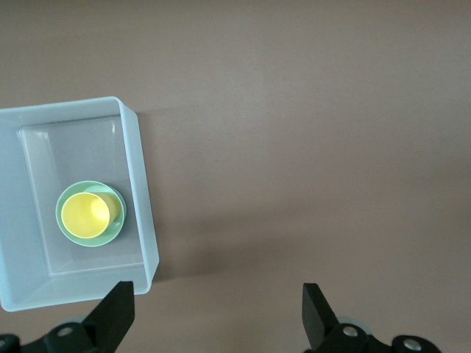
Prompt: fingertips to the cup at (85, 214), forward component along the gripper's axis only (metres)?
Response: 0.320 m

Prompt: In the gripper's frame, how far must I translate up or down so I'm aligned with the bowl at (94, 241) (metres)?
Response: 0.079 m down

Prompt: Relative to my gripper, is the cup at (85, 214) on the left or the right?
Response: left

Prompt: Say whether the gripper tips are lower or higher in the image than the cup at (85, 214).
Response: lower

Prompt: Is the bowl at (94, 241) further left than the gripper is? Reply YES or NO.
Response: YES

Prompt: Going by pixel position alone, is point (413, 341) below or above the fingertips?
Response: below

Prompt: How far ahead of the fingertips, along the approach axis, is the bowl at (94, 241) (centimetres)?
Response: 33.9 cm

